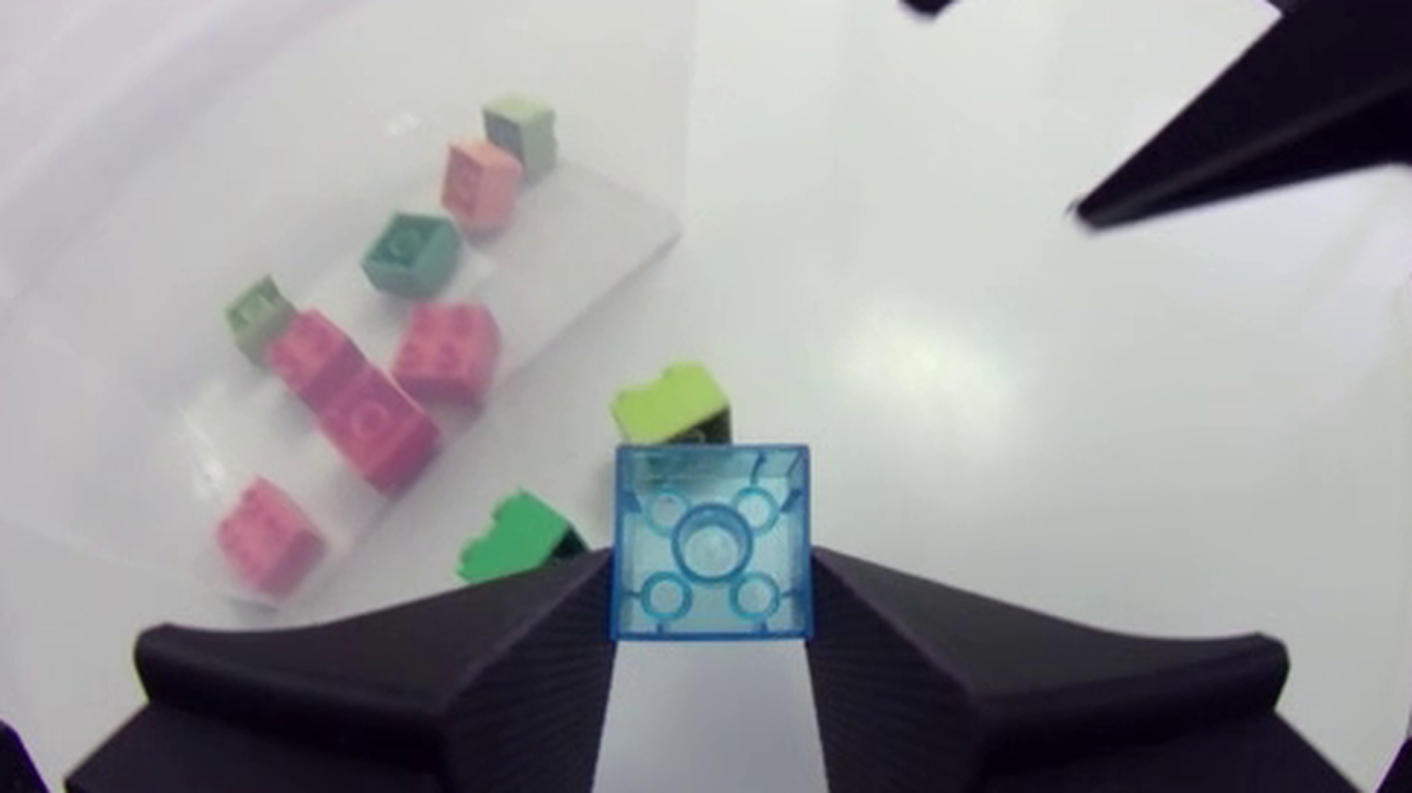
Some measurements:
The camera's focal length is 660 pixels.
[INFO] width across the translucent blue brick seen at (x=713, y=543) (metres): 0.032
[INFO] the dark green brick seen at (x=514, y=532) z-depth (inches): 7.0
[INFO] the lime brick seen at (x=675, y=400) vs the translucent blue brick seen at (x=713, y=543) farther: lime brick
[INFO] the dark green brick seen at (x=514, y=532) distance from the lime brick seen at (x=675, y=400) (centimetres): 6.1
